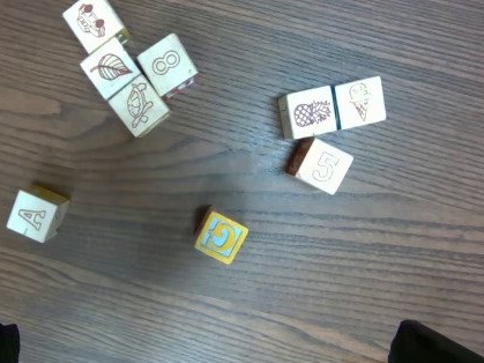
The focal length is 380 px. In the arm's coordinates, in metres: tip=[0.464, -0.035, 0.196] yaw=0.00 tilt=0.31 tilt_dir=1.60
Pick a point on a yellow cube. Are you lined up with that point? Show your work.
Yellow cube: pixel (223, 232)
Spot straight below the gripper: (190, 214)
Gap right in the image ≈ 0.023 m
Gap up in the image ≈ -0.008 m
Image right, in the arm's axes = (cos(yaw), sin(yaw)) = (cos(0.00), sin(0.00)) = (1.000, 0.000)
Image up, in the arm's axes = (-sin(yaw), cos(yaw)) = (0.000, 1.000)
Move = gap right · image right + gap up · image up = 0.023 · (1.000, 0.000) + (-0.008) · (0.000, 1.000) = (0.023, -0.008) m
Target = tip + move = (0.464, -0.035) + (0.023, -0.008) = (0.487, -0.043) m
Distance to move = √(0.023² + (-0.008)²) = 0.024 m
Lined up (within 0.02 m)? 0.024 ≥ 0.02, so no
